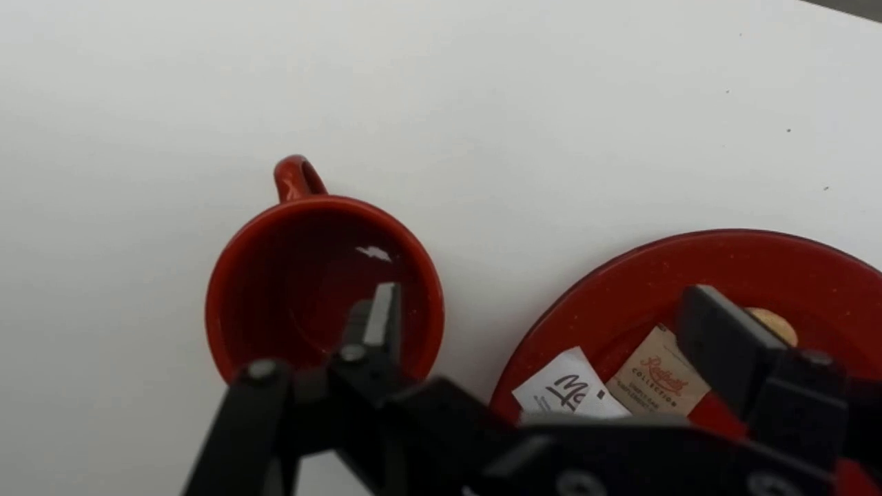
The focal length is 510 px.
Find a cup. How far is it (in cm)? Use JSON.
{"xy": [307, 259], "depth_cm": 27.1}
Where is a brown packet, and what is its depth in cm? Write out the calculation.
Location: (657, 384)
Edge pixels: (631, 354), (693, 408)
Apparent size = sqrt((693 - 631)^2 + (408 - 354)^2) = 82 px
Real size ≈ 4.3 cm
Depth = focal length * real size / apparent size = 510 * 4.3 / 82 = 26.7 cm
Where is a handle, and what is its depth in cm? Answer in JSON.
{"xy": [298, 183], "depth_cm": 21.3}
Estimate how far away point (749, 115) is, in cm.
27.3
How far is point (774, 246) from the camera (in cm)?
25.4
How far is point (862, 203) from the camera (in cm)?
27.5
